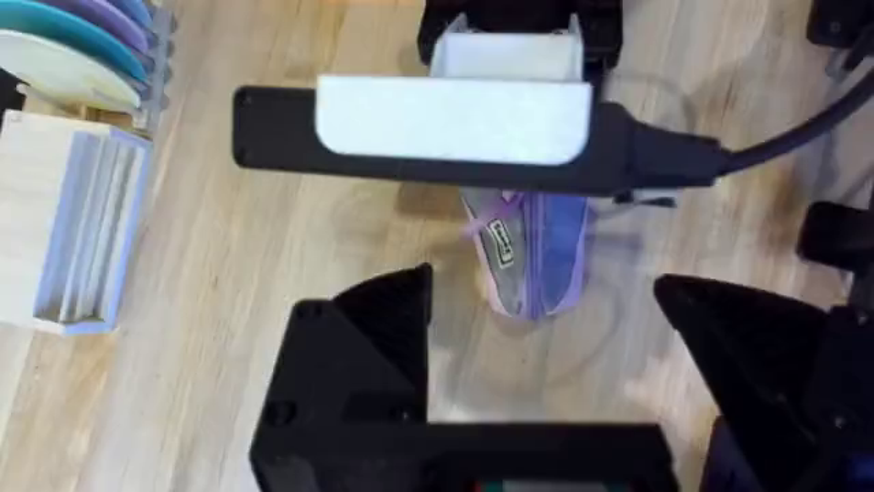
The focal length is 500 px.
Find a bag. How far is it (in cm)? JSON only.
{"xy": [526, 230], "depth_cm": 33.4}
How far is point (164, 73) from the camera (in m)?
0.484
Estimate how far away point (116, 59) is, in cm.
42.8
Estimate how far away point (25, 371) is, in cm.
48.3
